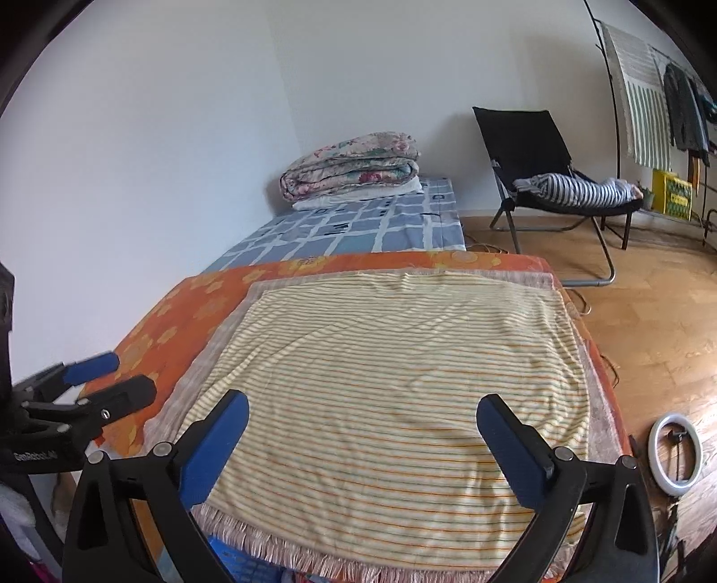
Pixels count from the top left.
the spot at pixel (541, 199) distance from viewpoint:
72.5 centimetres
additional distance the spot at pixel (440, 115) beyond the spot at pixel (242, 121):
25.3 centimetres
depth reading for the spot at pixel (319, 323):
46.5 centimetres
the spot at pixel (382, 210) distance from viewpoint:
111.5 centimetres
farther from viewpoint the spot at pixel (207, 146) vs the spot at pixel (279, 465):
the spot at pixel (207, 146)
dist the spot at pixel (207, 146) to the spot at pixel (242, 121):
33.1 centimetres
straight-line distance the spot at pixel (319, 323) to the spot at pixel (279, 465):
25.0 centimetres
